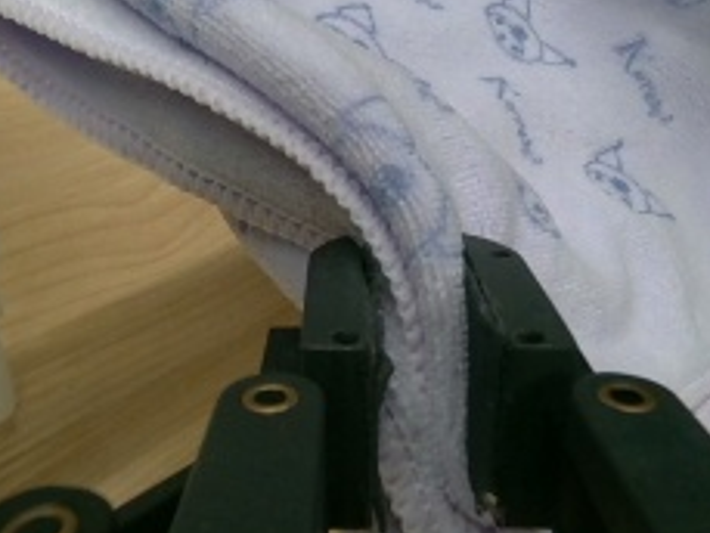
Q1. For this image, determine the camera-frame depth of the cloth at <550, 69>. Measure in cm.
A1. 18.6 centimetres.

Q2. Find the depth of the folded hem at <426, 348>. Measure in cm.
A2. 9.5 centimetres.

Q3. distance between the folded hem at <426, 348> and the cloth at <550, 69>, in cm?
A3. 12.2 centimetres.

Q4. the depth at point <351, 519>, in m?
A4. 0.081 metres.

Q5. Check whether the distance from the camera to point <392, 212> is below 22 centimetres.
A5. Yes.

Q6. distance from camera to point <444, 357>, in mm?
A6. 94 millimetres.

